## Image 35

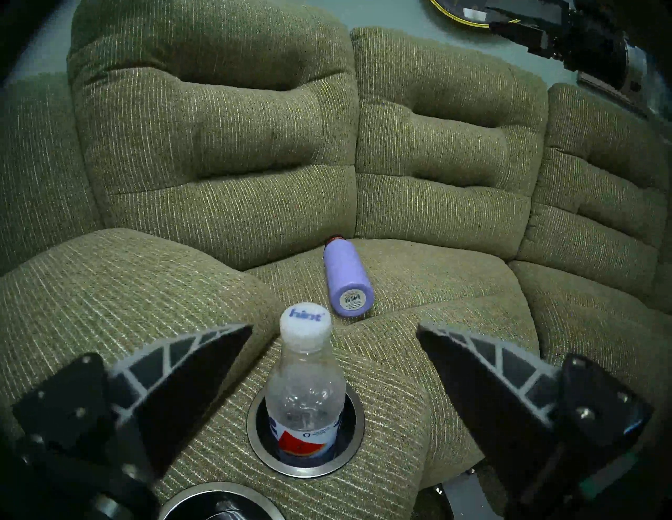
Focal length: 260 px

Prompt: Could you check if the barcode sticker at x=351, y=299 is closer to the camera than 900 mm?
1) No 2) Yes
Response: 2)

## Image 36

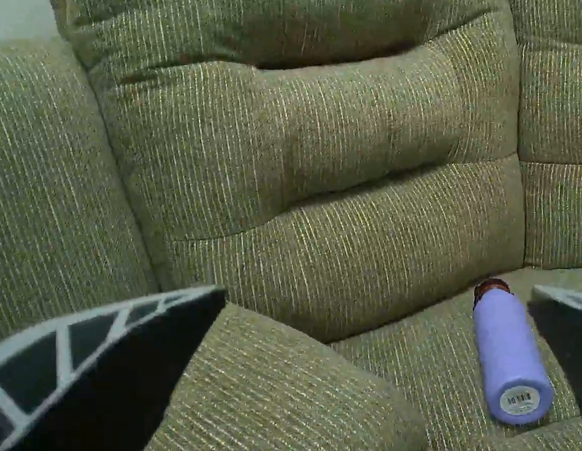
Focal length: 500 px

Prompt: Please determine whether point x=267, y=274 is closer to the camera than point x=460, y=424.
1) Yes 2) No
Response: 2)

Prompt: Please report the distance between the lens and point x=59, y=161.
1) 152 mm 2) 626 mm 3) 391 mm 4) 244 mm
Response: 2)

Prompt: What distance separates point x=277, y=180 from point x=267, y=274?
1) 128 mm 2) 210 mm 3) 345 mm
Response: 1)

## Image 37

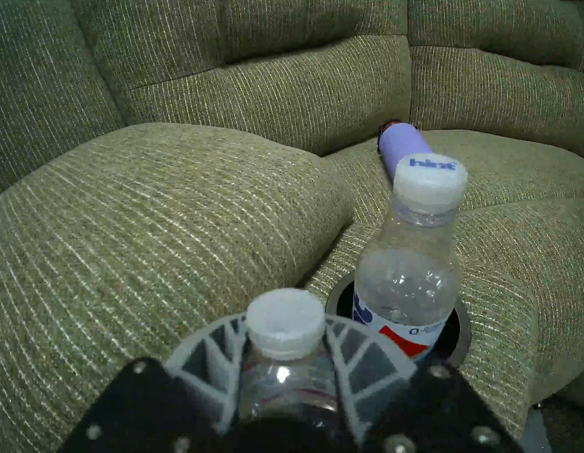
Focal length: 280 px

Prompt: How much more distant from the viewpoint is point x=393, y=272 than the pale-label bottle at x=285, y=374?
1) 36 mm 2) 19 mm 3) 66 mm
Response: 3)

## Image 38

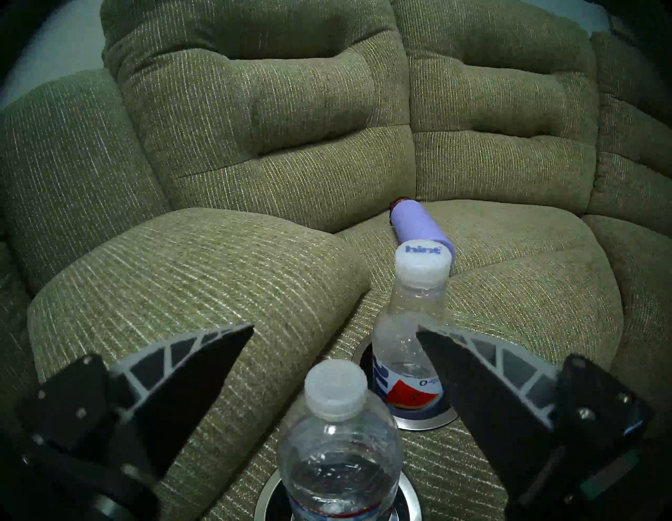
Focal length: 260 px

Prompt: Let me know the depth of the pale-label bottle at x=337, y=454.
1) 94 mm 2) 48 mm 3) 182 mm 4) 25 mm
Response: 1)

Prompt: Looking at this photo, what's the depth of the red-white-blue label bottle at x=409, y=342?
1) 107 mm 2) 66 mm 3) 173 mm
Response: 3)

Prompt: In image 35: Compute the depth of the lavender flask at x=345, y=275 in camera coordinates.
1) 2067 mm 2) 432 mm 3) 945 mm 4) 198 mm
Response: 2)

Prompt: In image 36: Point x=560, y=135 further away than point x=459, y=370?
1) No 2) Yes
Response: 2)

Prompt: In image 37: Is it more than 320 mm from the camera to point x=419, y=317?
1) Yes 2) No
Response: 2)

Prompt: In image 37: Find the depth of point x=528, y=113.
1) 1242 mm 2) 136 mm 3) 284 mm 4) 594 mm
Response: 4)

